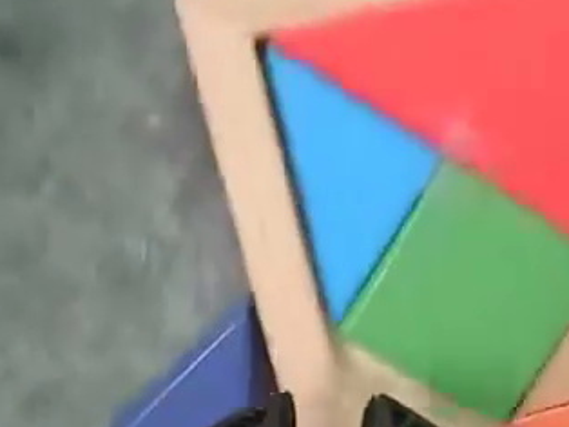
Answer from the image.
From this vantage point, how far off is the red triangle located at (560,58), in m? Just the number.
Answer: 0.136
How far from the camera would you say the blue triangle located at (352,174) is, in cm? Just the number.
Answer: 13.8
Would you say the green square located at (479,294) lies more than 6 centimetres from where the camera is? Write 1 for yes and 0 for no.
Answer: 1
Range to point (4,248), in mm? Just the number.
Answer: 147
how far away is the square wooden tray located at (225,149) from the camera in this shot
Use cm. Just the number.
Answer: 13.8
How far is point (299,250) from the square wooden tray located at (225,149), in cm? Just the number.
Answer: 2.1
